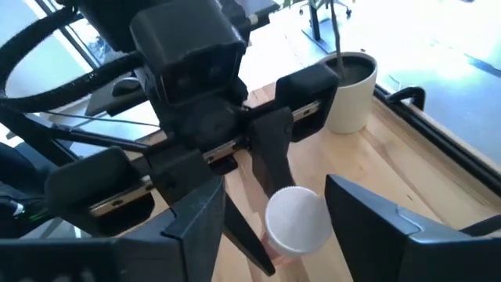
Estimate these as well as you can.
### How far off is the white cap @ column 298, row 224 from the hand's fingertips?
Around 1.8 cm to the white cap @ column 298, row 224.

